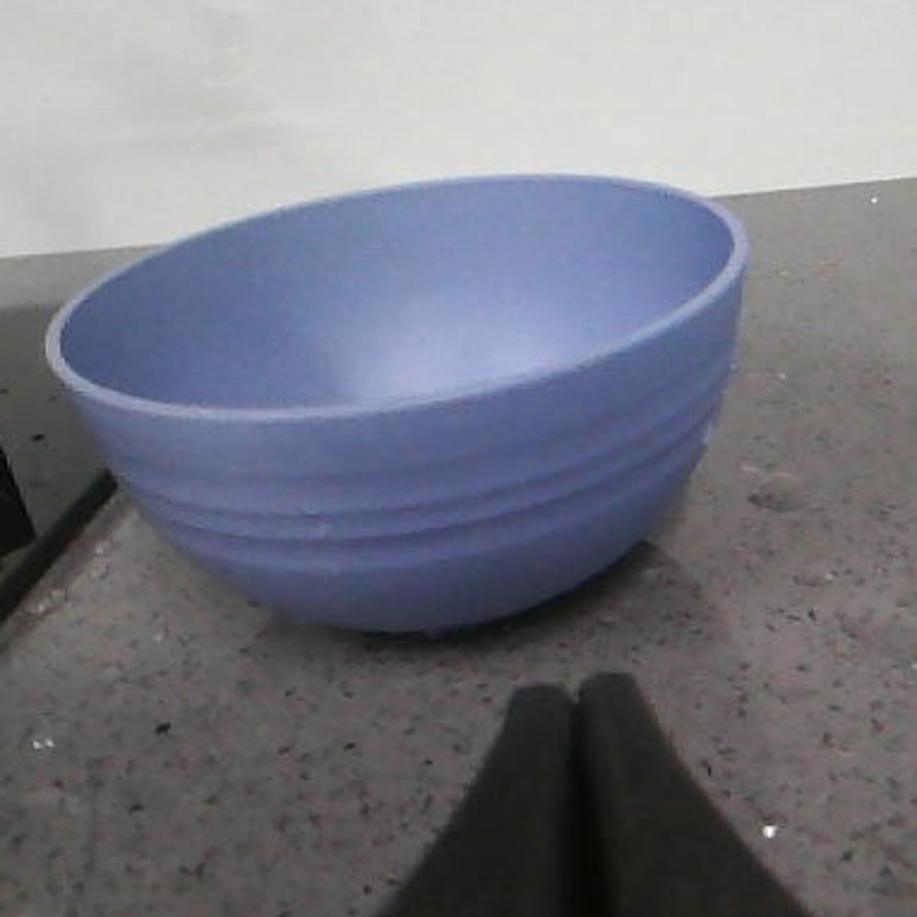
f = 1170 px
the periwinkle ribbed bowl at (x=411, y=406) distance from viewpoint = 19.8 cm
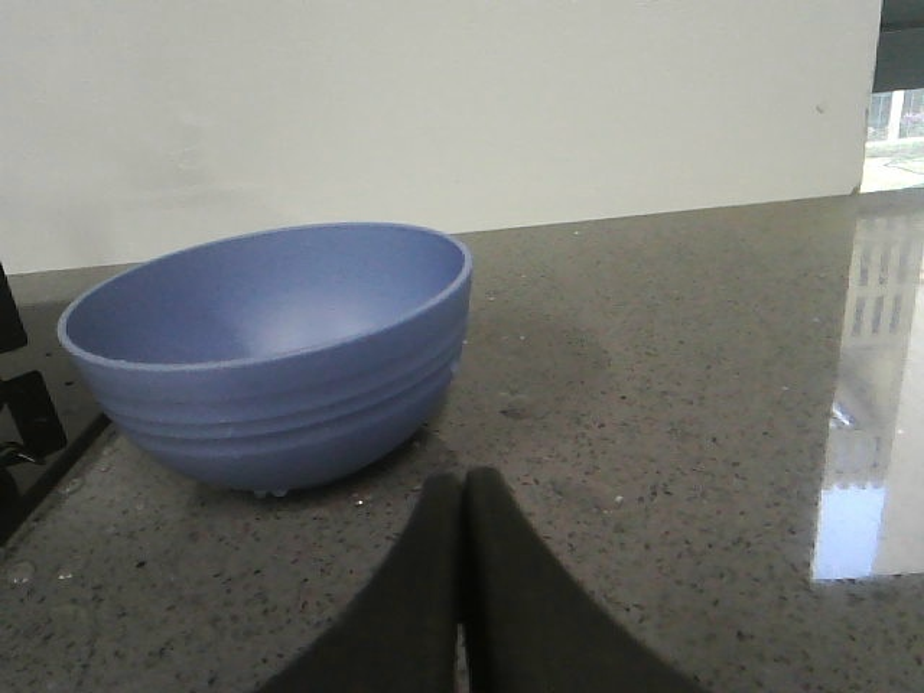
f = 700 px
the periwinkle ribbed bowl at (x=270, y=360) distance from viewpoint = 19.9 cm
